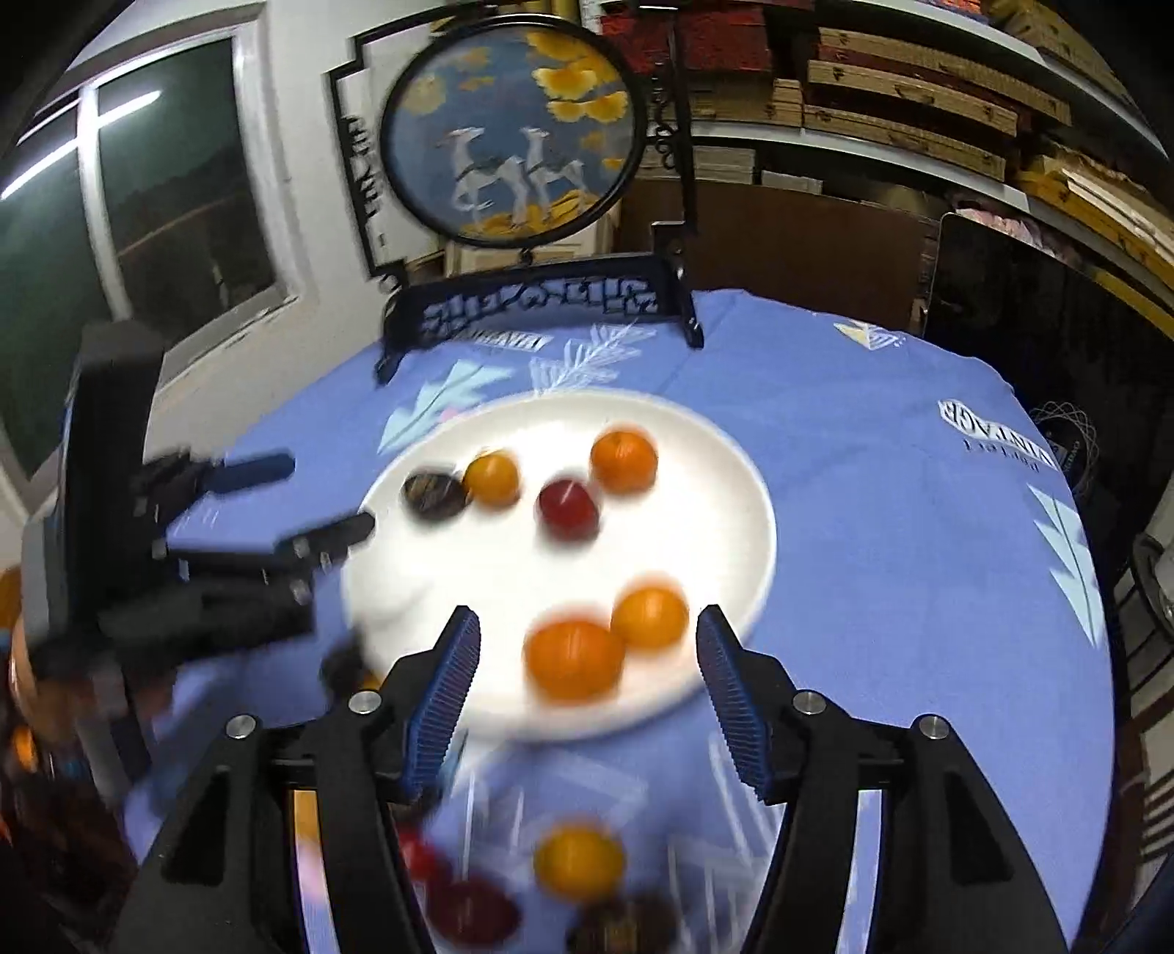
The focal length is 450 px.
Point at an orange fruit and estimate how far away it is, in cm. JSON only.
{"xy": [621, 455], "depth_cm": 27.8}
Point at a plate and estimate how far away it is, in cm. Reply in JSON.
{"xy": [703, 528], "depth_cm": 26.9}
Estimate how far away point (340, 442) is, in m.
0.402
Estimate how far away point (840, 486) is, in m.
0.293
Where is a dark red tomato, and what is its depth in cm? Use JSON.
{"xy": [569, 508], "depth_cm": 25.3}
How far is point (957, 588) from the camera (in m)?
0.212
